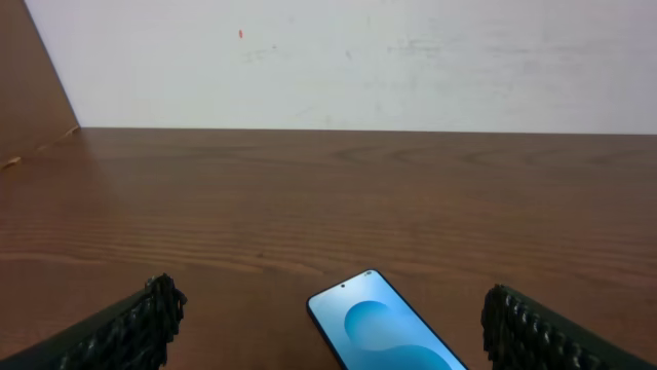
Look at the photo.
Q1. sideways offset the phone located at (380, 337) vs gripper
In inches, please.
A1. right by 1.5 inches

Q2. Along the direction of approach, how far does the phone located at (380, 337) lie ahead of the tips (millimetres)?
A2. 106 millimetres

